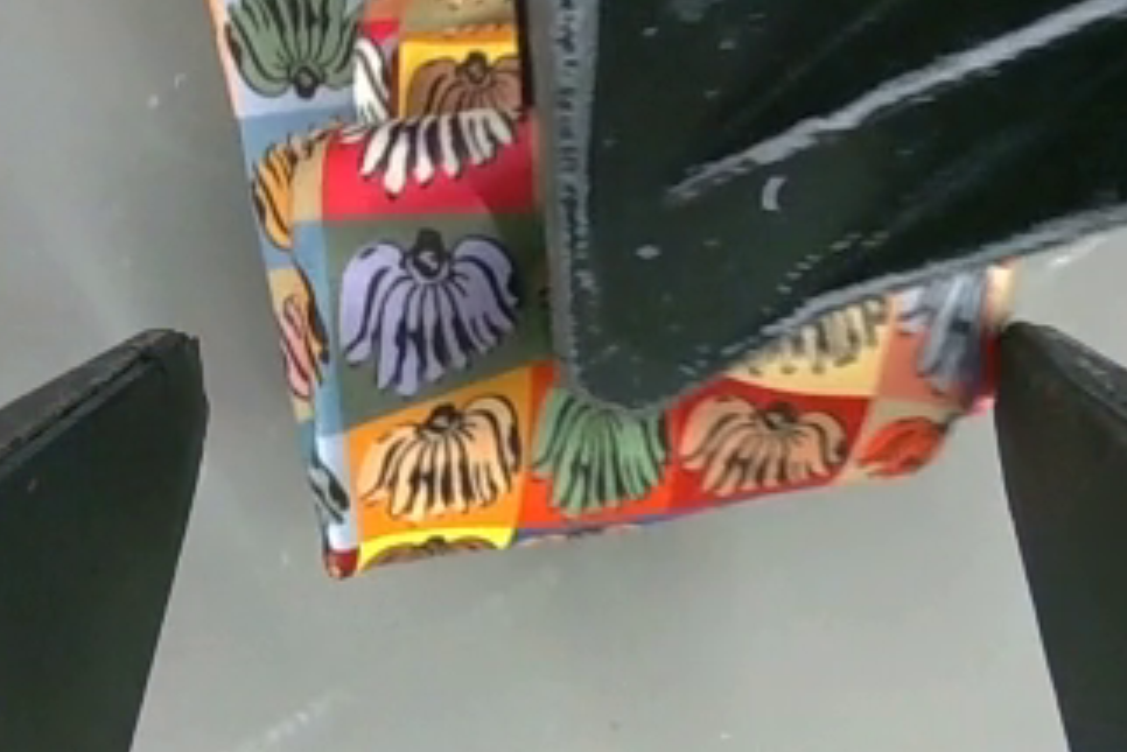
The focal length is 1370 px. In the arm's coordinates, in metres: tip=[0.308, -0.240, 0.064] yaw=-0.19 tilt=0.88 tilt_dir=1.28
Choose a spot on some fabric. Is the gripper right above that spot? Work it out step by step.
Fabric: at (369, 12)
Going straight down, the gripper lands at: (593, 363)
Gap right in the image ~ -0.026 m
Gap up in the image ~ 0.043 m
Image right, in the arm's axes = (cos(yaw), sin(yaw)) = (cos(-0.19), sin(-0.19)) = (0.982, -0.189)
Image up, in the arm's axes = (-sin(yaw), cos(yaw)) = (0.189, 0.982)
Move = gap right * image right + gap up * image up = -0.026 * (0.982, -0.189) + 0.043 * (0.189, 0.982) = (-0.017, 0.047) m
New position = tip + move = (0.308, -0.240) + (-0.017, 0.047) = (0.291, -0.193) m
Length of the move = sqrt((-0.017)**2 + 0.047**2) = 0.050 m
Lined up (within 0.02 m)? 0.050 >= 0.02, so no
